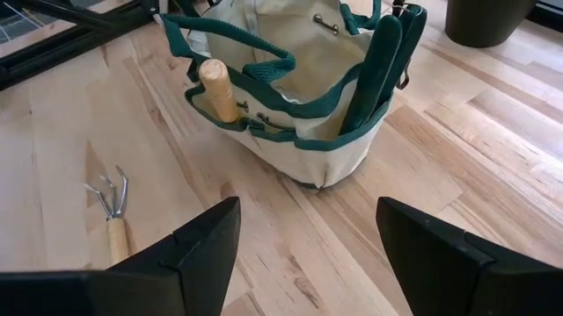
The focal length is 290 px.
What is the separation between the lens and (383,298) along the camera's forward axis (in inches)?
9.48

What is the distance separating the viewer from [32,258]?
0.316 meters

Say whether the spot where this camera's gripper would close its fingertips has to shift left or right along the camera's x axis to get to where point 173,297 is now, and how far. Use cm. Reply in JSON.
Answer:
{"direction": "left", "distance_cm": 3.2}

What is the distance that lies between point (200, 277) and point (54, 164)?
0.442m

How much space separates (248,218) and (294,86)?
159 mm

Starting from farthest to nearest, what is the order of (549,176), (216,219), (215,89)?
(549,176)
(215,89)
(216,219)

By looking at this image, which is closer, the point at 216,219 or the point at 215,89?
the point at 216,219

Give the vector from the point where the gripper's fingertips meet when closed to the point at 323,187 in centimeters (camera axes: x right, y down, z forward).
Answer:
(2.9, 1.3, 19.8)

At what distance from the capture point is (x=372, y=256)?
0.855 ft

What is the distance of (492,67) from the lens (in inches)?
14.37

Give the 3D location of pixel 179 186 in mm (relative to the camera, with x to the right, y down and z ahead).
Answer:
(-127, 34, 337)

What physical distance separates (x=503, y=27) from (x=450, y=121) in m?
0.154

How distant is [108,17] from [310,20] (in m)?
0.464

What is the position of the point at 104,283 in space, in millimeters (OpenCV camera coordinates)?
(-23, 16, 36)

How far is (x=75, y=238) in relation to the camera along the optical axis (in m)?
0.321

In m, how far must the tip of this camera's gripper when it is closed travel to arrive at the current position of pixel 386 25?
0.117

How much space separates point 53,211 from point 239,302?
268 millimetres

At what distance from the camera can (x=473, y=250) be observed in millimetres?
65

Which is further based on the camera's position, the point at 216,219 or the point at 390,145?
the point at 390,145

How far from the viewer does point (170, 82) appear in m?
0.448

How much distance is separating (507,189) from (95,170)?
0.478 metres

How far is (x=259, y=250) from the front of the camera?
11.02 inches

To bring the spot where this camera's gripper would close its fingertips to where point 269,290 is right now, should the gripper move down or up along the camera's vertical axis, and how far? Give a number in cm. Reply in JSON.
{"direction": "down", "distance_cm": 10.3}

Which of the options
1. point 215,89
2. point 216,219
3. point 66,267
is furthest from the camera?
point 66,267

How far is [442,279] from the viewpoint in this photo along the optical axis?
70 mm

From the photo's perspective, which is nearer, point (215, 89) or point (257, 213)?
point (215, 89)

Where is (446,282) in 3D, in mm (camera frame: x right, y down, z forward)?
(39, 30, 69)
